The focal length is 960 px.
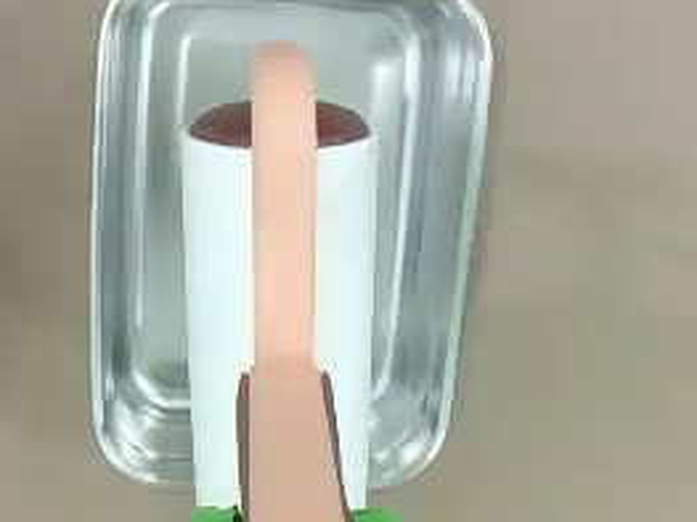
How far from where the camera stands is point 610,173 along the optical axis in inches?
15.33

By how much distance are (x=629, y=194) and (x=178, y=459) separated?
0.212 m

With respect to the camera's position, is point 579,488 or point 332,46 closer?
point 332,46

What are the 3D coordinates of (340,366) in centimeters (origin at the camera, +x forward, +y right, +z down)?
(21.1, -0.2, 2.3)

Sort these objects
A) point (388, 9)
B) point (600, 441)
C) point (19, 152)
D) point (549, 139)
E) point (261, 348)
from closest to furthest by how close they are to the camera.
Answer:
point (261, 348) < point (388, 9) < point (19, 152) < point (549, 139) < point (600, 441)

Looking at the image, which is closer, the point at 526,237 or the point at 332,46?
the point at 332,46

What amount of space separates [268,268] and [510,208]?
21.8 centimetres

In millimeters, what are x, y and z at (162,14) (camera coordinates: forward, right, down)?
(326, -64, -87)

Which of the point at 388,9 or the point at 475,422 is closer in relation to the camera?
the point at 388,9

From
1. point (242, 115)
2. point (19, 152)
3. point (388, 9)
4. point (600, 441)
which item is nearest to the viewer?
point (242, 115)

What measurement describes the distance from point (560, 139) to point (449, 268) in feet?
0.295

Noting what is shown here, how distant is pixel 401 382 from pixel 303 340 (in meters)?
0.168

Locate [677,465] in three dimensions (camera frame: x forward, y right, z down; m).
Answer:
(0.430, 0.156, 0.095)

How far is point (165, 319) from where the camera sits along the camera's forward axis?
36.1 cm

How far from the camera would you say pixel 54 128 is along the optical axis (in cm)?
34.6

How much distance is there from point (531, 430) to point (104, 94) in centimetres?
23.4

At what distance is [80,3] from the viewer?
33.8 cm

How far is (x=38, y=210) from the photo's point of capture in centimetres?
35.3

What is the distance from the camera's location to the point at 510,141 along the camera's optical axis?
1.243 feet

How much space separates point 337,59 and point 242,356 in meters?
0.150

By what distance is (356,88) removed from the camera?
0.323 meters

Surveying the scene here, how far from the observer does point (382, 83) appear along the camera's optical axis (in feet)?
1.059

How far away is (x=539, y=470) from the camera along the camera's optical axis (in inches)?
16.42
